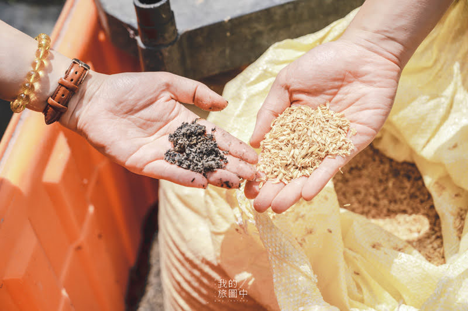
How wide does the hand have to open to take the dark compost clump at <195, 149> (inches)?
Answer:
2.0 inches
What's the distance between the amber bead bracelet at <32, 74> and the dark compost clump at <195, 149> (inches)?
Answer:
5.6 inches
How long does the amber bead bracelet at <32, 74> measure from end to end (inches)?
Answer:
2.6 inches
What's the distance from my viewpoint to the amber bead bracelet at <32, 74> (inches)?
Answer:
18.2 inches
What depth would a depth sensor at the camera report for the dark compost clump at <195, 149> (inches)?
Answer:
18.0 inches
